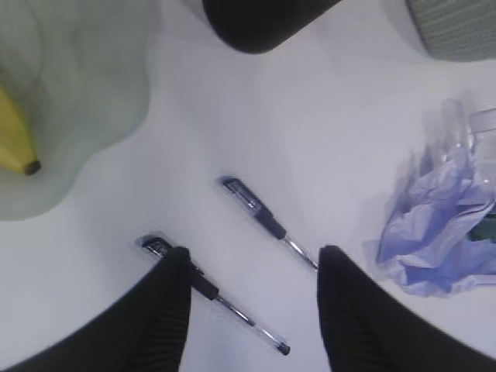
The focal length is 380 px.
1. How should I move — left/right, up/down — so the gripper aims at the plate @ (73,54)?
Left by 4.6 inches; up by 2.2 inches
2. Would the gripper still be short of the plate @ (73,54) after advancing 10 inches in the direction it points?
No
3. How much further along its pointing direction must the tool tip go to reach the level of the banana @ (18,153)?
~3.9 inches
